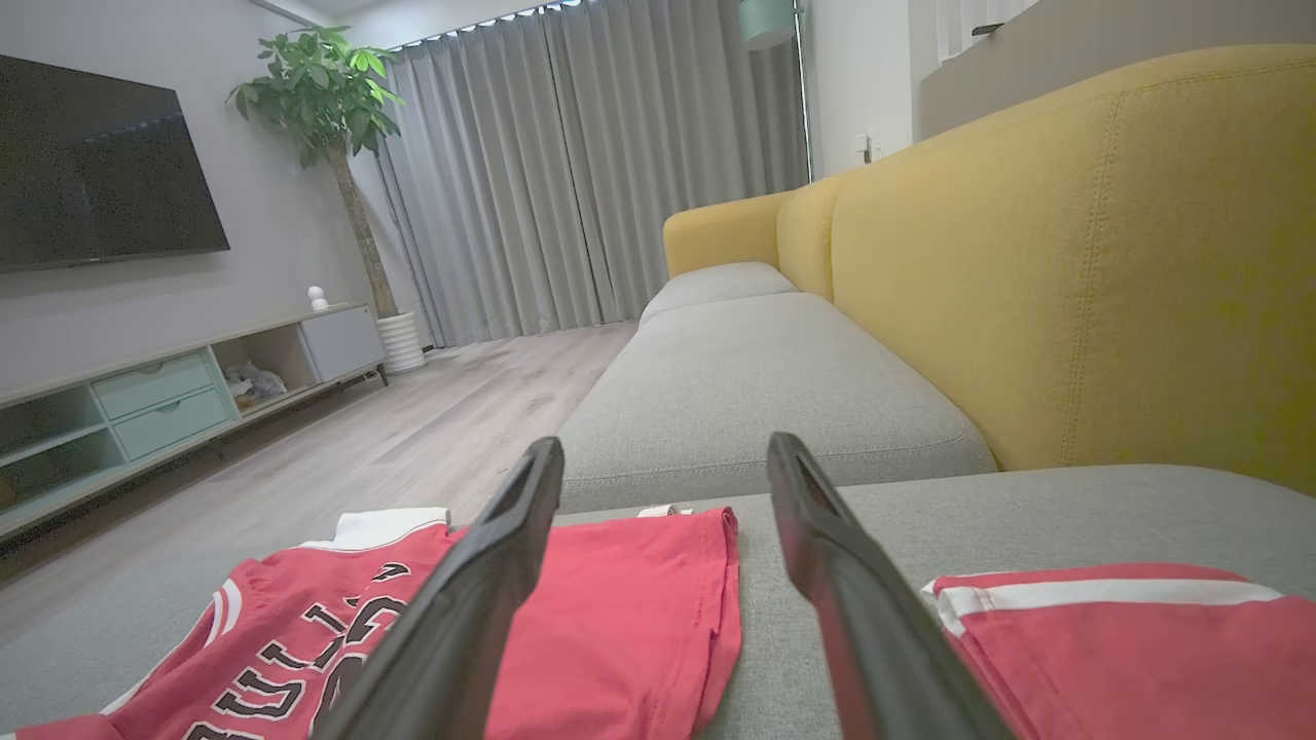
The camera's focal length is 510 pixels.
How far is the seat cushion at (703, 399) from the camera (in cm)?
73.0
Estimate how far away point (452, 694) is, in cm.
6.1
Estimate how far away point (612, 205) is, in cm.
351.0
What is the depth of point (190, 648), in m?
0.312
